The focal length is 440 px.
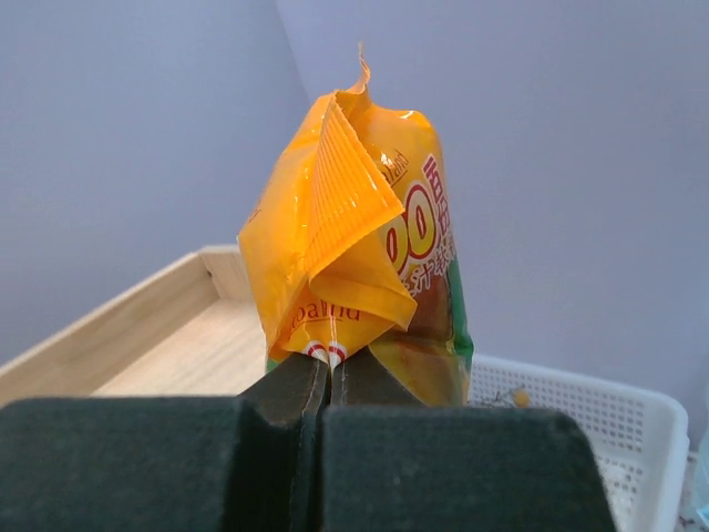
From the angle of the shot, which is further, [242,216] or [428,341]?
[242,216]

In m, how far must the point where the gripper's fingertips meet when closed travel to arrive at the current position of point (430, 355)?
0.034

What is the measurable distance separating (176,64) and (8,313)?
30.1cm

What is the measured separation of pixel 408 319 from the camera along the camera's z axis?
11.4cm

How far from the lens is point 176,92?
479mm

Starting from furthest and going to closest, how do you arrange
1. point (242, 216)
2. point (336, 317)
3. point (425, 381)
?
point (242, 216)
point (425, 381)
point (336, 317)

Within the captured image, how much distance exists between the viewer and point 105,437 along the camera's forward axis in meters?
0.032

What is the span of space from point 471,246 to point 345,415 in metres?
0.633

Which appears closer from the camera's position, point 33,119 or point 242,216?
point 33,119

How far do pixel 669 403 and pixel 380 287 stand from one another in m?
0.600

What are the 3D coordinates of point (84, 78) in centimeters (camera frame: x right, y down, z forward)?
(-25.2, -17.9, 39.7)

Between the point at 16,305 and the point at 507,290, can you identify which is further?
the point at 507,290

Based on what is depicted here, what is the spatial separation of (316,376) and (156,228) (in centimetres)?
44.1

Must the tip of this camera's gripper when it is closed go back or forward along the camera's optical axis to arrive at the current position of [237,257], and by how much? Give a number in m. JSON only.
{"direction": "forward", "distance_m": 0.220}

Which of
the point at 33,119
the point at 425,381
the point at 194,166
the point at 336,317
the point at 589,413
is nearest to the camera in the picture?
the point at 336,317

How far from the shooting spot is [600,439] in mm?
616

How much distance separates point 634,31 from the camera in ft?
1.319

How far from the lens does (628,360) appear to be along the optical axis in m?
0.604

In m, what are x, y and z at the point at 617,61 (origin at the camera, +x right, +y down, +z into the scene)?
(0.256, -0.206, 0.422)

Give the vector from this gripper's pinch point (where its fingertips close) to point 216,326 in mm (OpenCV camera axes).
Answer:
(-114, 28, 221)

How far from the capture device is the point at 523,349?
687 millimetres

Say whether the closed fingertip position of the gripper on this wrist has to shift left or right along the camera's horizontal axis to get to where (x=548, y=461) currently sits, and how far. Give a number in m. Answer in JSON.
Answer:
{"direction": "right", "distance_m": 0.020}

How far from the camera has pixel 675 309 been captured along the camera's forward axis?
1.768 ft

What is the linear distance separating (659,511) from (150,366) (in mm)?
513

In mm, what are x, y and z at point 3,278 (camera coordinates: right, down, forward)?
(-301, 6, 365)

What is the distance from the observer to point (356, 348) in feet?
0.342
